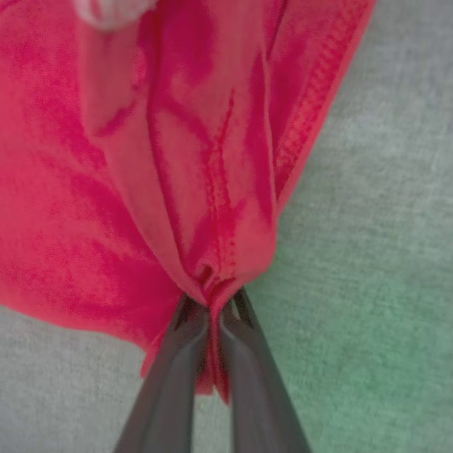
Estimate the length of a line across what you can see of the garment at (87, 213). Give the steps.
True size ≈ 9.3 cm
Endpoints: (87, 25), (87, 328)
Size in the image = 328 − 25 = 303 px
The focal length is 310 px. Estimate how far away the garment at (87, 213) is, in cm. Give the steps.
Depth = focal length × true size / size in the image = 310 × 9.3 / 303 = 9.5 cm
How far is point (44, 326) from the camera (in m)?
0.118
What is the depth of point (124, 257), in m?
0.099
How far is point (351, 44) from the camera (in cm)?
7.4
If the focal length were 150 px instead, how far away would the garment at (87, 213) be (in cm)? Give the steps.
Depth = focal length × true size / size in the image = 150 × 9.3 / 303 = 4.6 cm
